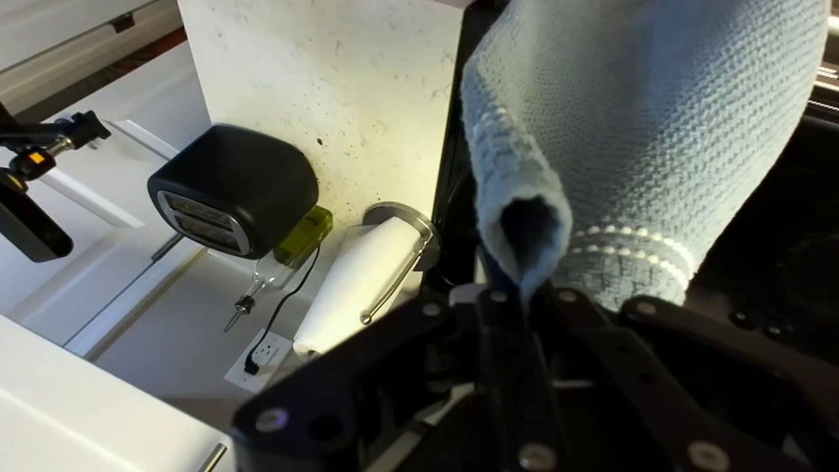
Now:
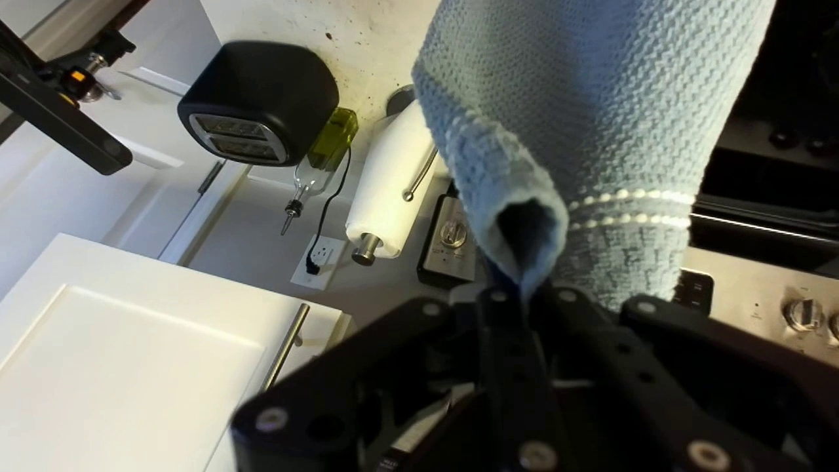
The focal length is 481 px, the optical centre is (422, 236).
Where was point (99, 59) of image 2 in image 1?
[67, 142]
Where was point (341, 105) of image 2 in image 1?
[319, 204]
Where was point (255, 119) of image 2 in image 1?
[225, 210]
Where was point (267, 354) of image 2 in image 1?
out of view
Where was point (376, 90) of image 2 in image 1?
[356, 199]
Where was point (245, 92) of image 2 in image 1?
[222, 179]
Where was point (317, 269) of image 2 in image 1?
[256, 368]
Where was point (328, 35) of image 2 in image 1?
[318, 141]
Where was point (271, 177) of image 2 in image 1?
[231, 259]
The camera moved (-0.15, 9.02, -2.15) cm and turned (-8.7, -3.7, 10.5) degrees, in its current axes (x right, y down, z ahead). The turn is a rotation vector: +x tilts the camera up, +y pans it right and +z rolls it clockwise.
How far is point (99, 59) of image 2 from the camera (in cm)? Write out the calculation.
In image 1: (67, 142)
Lens distortion: small
With the camera's turn undone = (67, 142) rotated by (8.7, 3.7, -10.5) degrees = (86, 134)
Disparity in y = 134 − 59 = 75 px
Pixels from centre = 134 − 236 = -102 px
Depth = (focal length × move down − pixels from centre × move ahead) ÷ disparity = (481 × 9.02 − (-102) × (-2.15)) ÷ 75 = (4338.62 − 219.3) ÷ 75 = 4119.32 ÷ 75 = 54.9 cm
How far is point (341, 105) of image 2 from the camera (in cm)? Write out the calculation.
In image 1: (319, 204)
Lens distortion: small
With the camera's turn undone = (319, 204) rotated by (8.7, 3.7, -10.5) degrees = (339, 147)
Disparity in y = 147 − 105 = 42 px
Pixels from centre = 147 − 236 = -89 px
Depth = (focal length × move down − pixels from centre × move ahead) ÷ disparity = (481 × 9.02 − (-89) × (-2.15)) ÷ 42 = (4338.62 − 191.35) ÷ 42 = 4147.27 ÷ 42 = 98.7 cm
